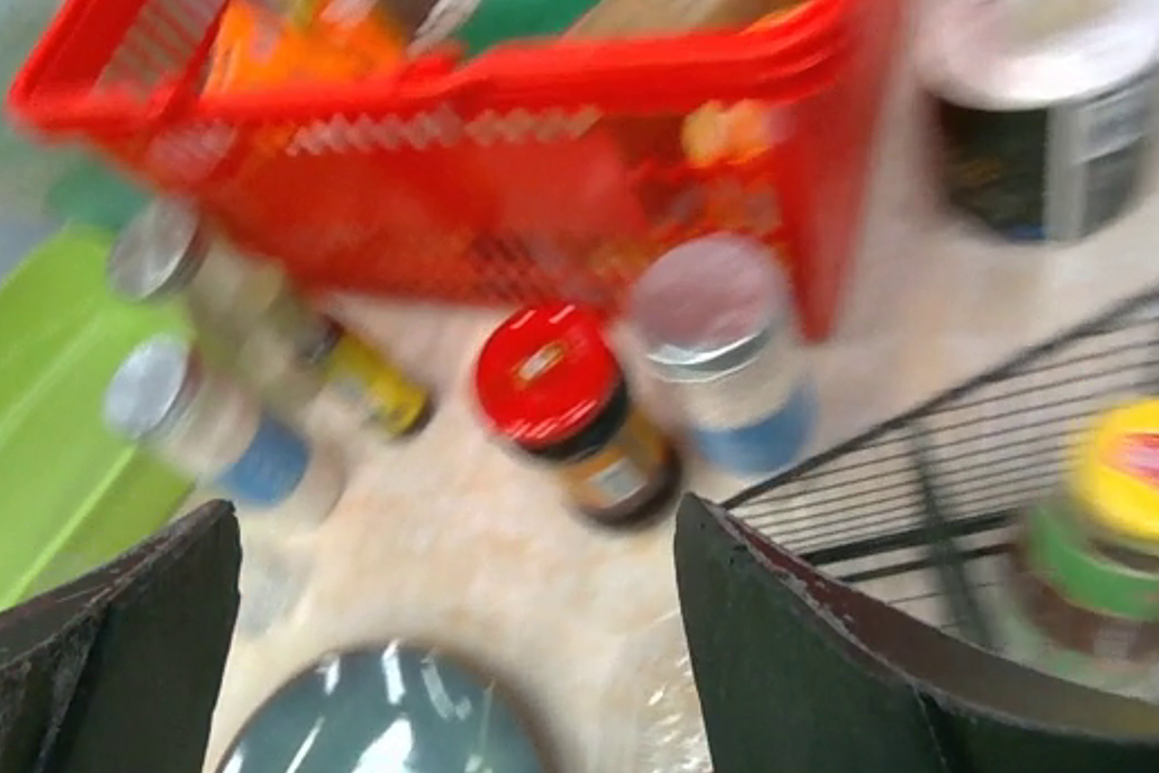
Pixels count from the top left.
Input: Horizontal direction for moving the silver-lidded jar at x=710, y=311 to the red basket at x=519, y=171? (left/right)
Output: Left.
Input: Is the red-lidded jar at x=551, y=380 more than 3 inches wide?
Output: No.
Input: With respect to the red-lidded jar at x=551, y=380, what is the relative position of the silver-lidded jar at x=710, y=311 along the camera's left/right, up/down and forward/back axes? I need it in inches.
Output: 2.2 inches to the right; 1.0 inches up; 1.4 inches back.
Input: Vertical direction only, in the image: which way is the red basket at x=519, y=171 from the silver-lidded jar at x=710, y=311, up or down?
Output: Up.
